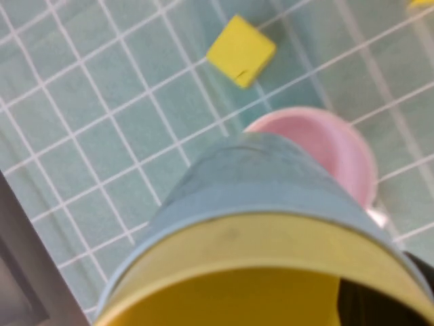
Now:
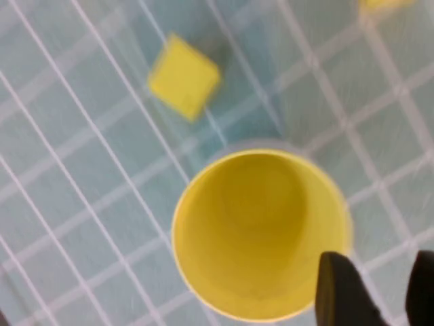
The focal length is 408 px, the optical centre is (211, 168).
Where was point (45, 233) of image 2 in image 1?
[94, 184]
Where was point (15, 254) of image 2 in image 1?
[65, 202]
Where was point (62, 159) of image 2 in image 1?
[114, 114]
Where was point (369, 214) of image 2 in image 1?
[410, 190]
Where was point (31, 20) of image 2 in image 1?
out of view
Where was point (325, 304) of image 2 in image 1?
on the gripper
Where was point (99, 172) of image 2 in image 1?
[148, 130]
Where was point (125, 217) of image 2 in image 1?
[170, 175]
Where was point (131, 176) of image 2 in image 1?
[178, 137]
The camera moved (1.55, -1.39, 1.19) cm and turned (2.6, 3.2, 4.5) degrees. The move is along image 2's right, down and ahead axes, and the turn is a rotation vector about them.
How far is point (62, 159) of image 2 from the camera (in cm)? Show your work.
Same point in image 1: (114, 114)
Lens distortion: small
With the camera's turn undone = (114, 114) rotated by (-2.6, -3.2, -4.5) degrees = (87, 141)
Parallax in x = 87 − 62 = 25 px
Pixels from centre = 87 − 211 = -124 px
Depth = (focal length × move right − pixels from centre × move ahead) ÷ parallax = (408 × 1.55 − (-124) × 1.19) ÷ 25 = (632.4 − (-147.56)) ÷ 25 = 779.96 ÷ 25 = 31.2 cm
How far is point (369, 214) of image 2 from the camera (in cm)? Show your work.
Same point in image 1: (410, 190)
Lens distortion: small
With the camera's turn undone = (410, 190) rotated by (-2.6, -3.2, -4.5) degrees = (385, 193)
Parallax in y = 193 − 214 = -21 px
Pixels from centre = 193 − 168 = 25 px
Depth = (focal length × move down − pixels from centre × move ahead) ÷ parallax = (408 × (-1.39) − 25 × 1.19) ÷ (-21) = (-567.12 − 29.75) ÷ (-21) = -596.87 ÷ (-21) = 28.4 cm
